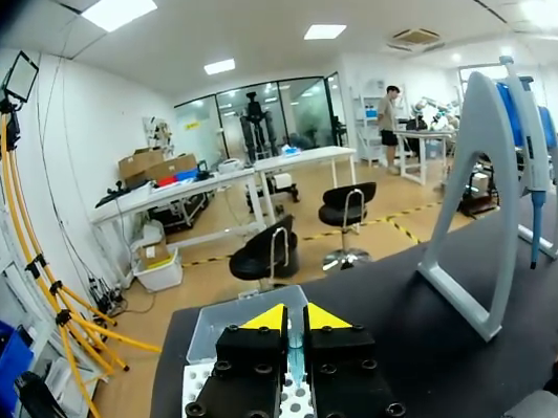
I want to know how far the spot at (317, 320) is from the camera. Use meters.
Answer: 0.090 m
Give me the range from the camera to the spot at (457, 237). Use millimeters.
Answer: 323 mm
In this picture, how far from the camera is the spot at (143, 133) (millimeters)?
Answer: 3239 mm
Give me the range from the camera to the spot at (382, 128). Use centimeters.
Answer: 326.2 cm
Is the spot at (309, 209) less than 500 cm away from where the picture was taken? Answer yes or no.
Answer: yes
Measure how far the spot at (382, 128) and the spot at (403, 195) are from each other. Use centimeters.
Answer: 141.2 cm
